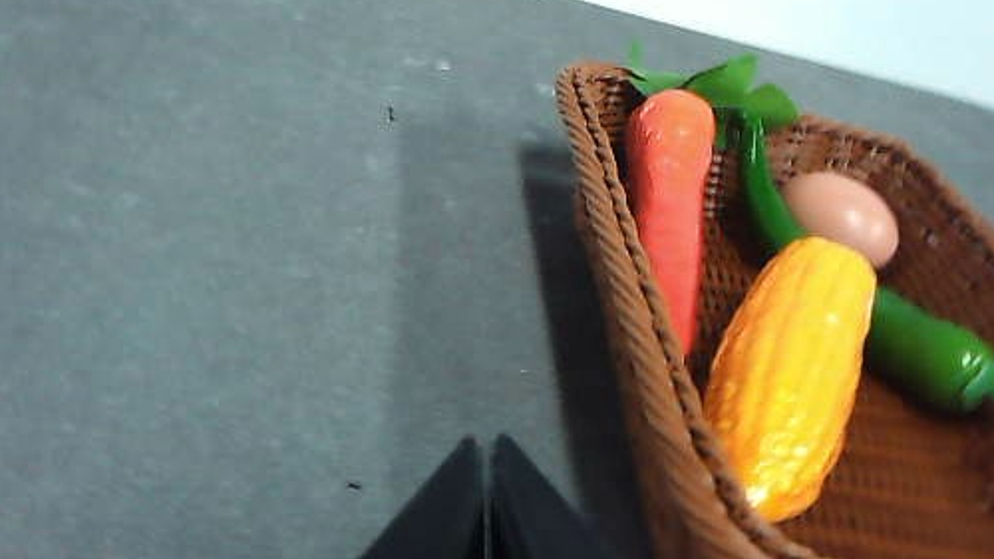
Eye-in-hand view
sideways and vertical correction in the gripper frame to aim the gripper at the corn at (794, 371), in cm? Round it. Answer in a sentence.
The sideways and vertical offset from the gripper's axis to the corn at (794, 371) is 10 centimetres to the right and 7 centimetres down.
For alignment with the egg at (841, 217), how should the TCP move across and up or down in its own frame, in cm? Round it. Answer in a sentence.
Aligning the claw with the egg at (841, 217) in the gripper's frame takes 16 centimetres to the right and 6 centimetres down.
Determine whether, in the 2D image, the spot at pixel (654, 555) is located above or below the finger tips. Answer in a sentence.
The spot at pixel (654, 555) appears below the finger tips in the 2D image.
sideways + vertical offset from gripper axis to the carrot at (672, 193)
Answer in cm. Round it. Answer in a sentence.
The in-plane displacement from the gripper axis to the carrot at (672, 193) amounts to 7 centimetres to the right and 4 centimetres down.
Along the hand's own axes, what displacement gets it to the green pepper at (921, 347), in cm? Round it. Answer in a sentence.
The TCP reaches the green pepper at (921, 347) after a tool-frame translation of 17 centimetres to the right, 9 centimetres down and 21 centimetres forward.
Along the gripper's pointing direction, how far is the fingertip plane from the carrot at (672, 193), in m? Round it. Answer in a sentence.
For the fingertips to be even with the carrot at (672, 193), the arm must advance 0.25 metres.
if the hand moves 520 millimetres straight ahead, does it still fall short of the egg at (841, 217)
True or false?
False
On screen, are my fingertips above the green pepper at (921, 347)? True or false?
False.
